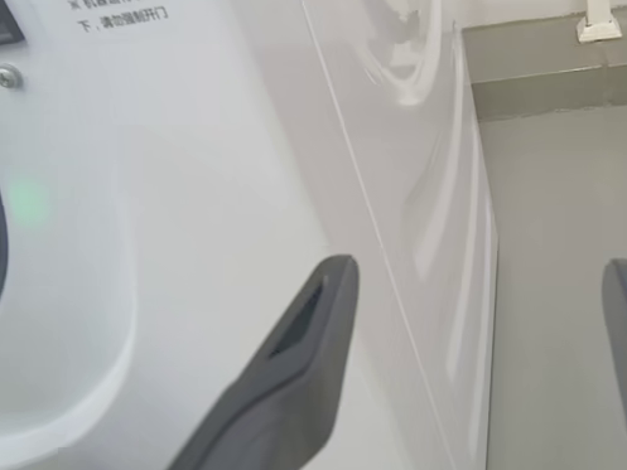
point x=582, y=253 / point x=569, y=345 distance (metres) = 0.13
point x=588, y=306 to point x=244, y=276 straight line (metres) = 0.47
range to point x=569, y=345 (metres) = 0.57
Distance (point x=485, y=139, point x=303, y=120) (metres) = 0.72
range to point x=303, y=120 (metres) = 0.21
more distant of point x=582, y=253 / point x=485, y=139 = point x=485, y=139
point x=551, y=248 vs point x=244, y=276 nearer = point x=244, y=276
